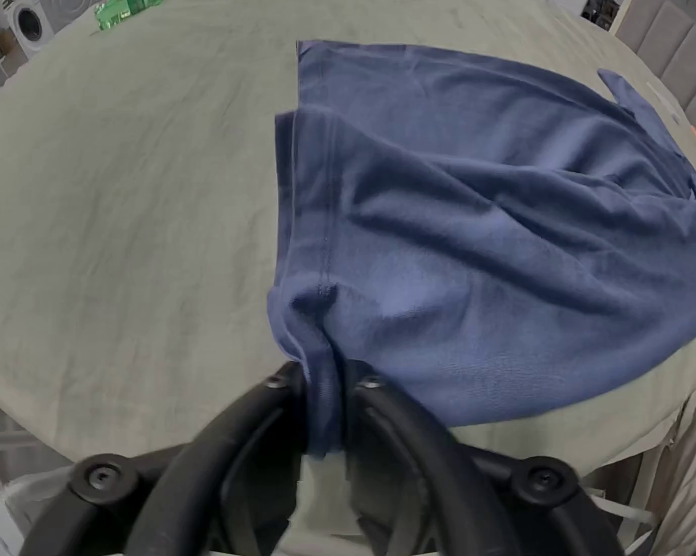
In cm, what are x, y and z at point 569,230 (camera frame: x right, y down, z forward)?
(13.8, -2.4, 14.3)

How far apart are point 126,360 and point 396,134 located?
197mm

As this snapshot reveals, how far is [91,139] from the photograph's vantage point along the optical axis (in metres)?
0.15

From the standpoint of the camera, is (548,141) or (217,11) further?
(217,11)

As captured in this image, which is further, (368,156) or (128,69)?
(128,69)

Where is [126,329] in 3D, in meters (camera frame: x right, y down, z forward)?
(-0.108, 0.030, 0.114)

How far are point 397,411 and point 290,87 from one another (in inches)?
8.36

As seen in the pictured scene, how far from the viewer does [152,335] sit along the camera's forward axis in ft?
0.38

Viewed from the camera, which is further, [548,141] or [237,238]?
[548,141]

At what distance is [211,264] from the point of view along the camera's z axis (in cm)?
12.9

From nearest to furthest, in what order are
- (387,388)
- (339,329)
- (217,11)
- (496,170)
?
(387,388) → (339,329) → (496,170) → (217,11)

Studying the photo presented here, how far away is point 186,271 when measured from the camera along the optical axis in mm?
126

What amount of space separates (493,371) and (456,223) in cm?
7.5

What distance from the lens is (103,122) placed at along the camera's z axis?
157 mm

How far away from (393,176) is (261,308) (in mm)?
93

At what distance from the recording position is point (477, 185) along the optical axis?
0.481 ft

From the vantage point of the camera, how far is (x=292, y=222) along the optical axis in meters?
0.14

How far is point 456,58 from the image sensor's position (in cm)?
20.1

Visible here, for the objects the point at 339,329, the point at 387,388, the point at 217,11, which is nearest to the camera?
the point at 387,388

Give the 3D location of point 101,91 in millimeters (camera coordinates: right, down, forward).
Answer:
(-248, -180, 172)

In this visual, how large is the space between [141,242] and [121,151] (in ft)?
0.29

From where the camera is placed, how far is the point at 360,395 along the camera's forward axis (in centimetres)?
8.5

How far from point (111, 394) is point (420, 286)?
0.16 m
